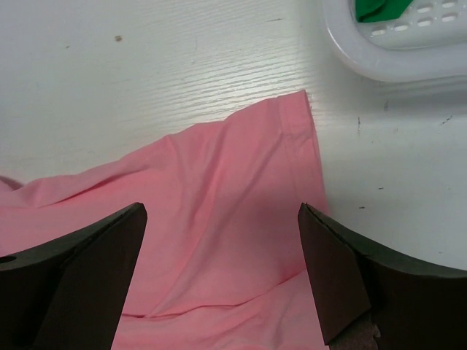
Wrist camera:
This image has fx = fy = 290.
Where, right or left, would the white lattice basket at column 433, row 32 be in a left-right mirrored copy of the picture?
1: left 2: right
1

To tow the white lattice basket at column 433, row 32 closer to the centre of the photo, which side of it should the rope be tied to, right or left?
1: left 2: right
1

